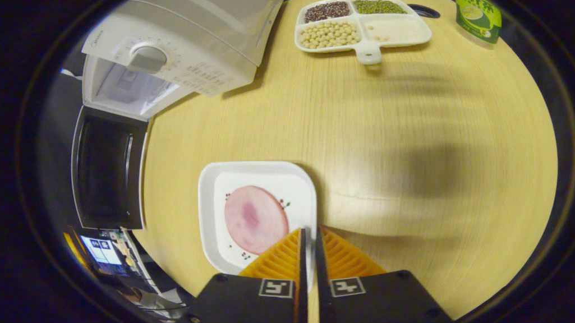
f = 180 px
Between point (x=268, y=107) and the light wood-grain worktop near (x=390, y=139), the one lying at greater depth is point (x=268, y=107).
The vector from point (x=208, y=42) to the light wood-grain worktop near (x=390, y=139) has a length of 192 mm.
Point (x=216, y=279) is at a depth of 65 mm.
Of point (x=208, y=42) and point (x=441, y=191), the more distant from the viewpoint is point (x=208, y=42).
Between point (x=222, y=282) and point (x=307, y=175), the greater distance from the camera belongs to point (x=307, y=175).
